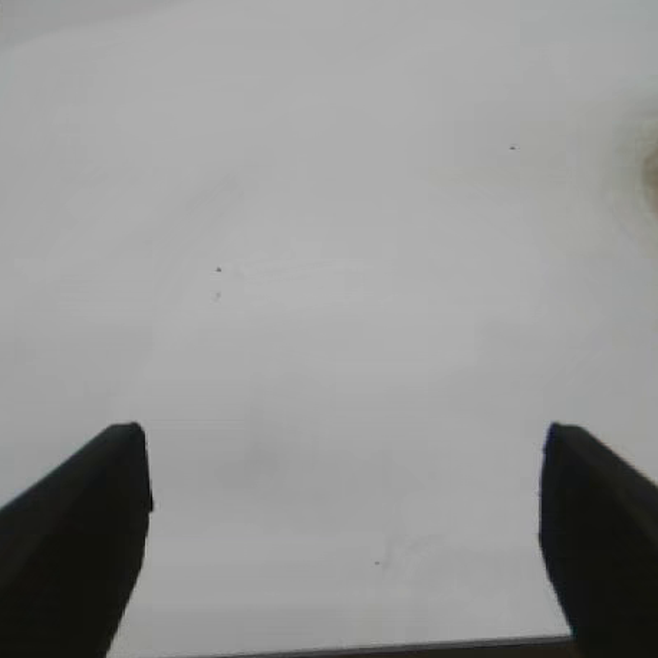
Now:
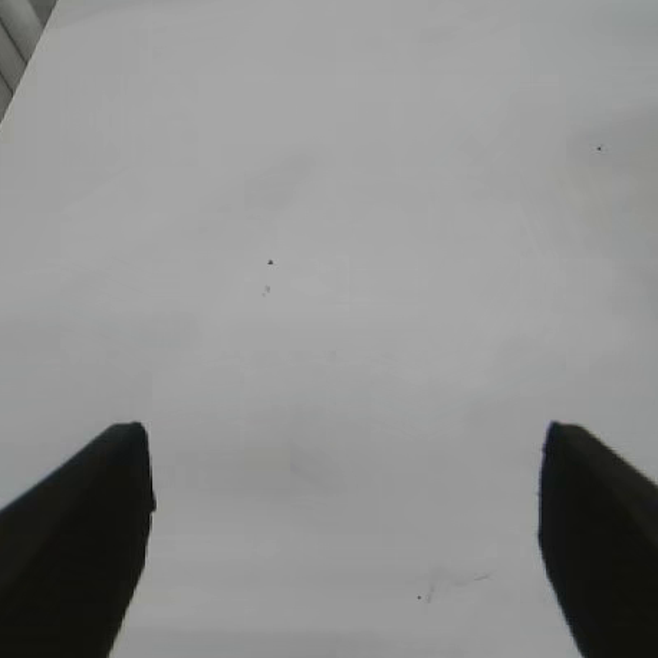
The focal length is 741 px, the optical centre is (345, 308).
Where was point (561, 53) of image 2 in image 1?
[475, 61]
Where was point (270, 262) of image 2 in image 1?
[219, 269]
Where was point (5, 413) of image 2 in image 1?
out of view
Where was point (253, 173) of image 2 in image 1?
[197, 187]
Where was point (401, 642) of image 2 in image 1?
[364, 605]
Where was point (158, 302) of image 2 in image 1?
[116, 315]
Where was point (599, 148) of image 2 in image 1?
[515, 148]
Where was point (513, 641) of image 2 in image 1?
[463, 594]
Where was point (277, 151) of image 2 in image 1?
[219, 165]
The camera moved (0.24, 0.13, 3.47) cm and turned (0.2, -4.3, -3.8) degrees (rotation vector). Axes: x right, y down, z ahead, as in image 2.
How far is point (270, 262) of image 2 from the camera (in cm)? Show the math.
Match in image 1: (219, 269)
Lens distortion: small
Without the rotation = (219, 269) rotated by (-0.2, 4.3, 3.8) degrees = (278, 266)
Shift in x = 278 - 270 = 8 px, too small to triangulate
Depth by eye ≈ 44.0 cm
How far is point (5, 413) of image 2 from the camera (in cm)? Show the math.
Match in image 1: out of view, so can't triangulate
Depth by eye ≈ 39.0 cm
